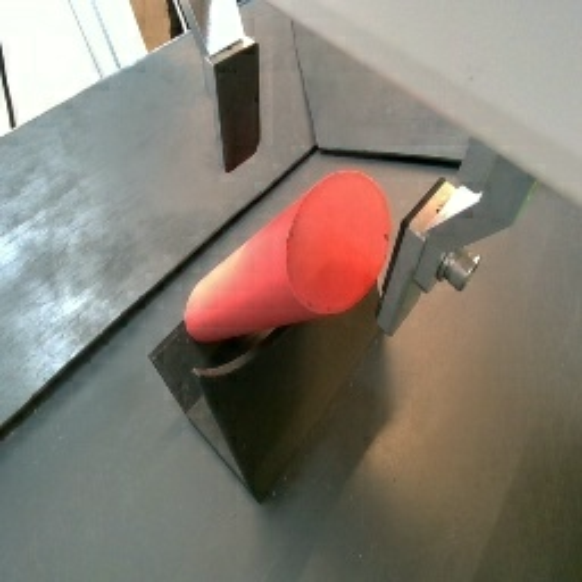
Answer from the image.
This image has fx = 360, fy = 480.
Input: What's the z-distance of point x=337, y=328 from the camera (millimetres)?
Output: approx. 208 millimetres
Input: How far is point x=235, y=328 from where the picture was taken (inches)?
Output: approx. 7.3 inches
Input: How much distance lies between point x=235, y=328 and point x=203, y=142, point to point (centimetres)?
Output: approx. 29.9 centimetres
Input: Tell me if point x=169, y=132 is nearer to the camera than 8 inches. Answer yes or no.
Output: no
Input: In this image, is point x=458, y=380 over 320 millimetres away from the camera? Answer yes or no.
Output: no
